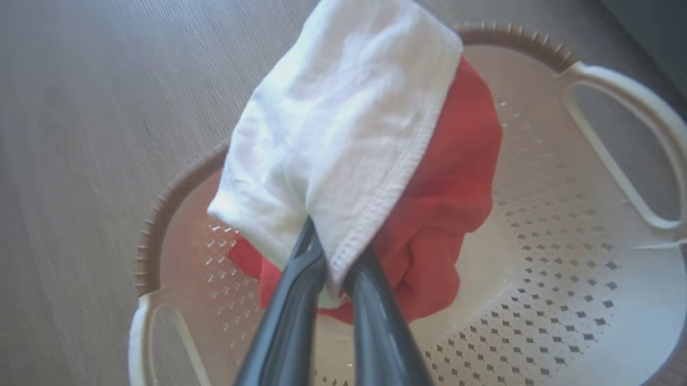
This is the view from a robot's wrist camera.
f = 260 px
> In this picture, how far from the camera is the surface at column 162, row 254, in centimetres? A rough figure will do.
17 cm
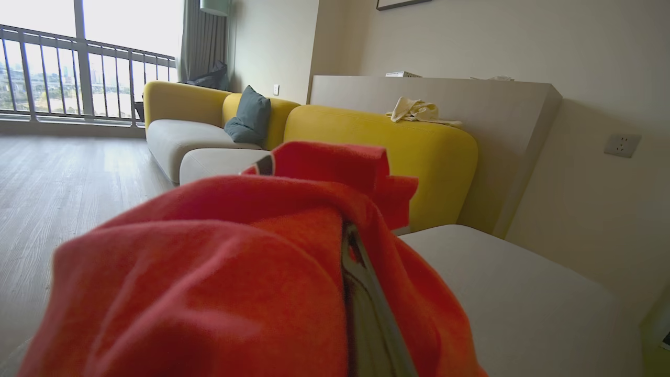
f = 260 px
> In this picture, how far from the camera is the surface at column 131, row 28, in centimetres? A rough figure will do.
256 cm
